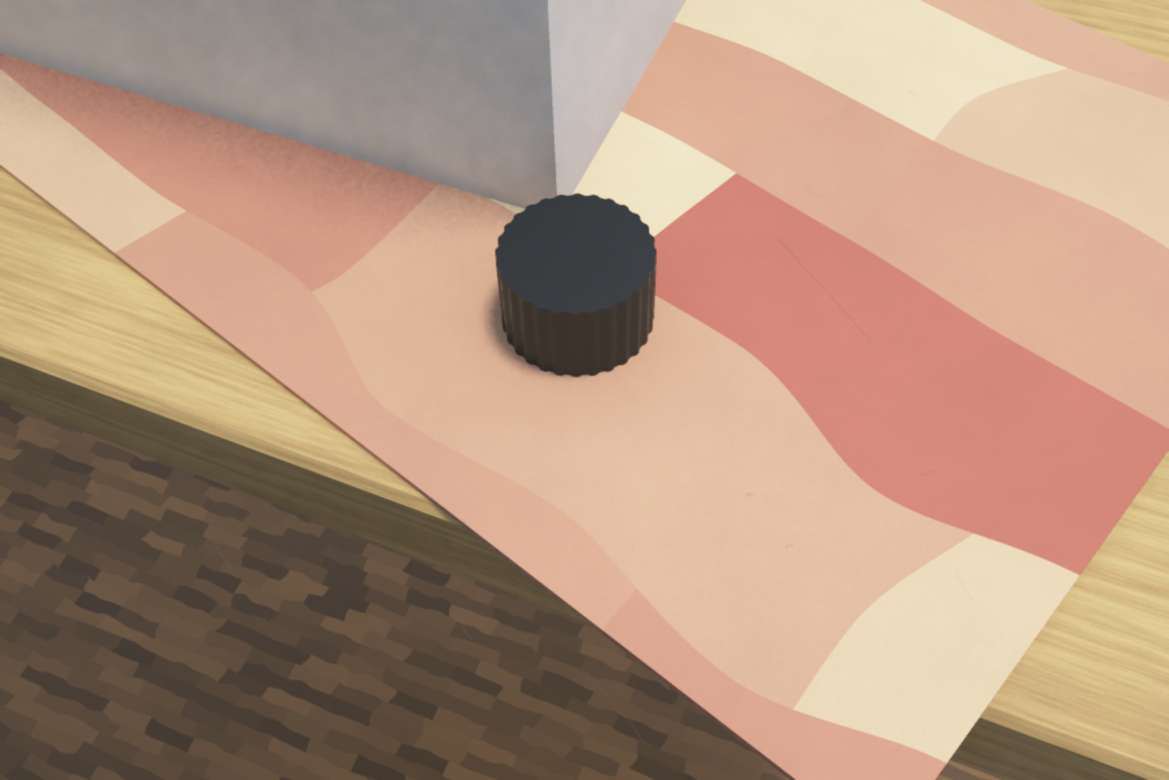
From the lens, pixel (430, 177) is about 33.4 centimeters away.
Seen from the camera, of pixel (276, 125) and the cap located at (576, 284) the further one is pixel (276, 125).
The range from the camera to pixel (64, 586) is 118.7 centimeters.
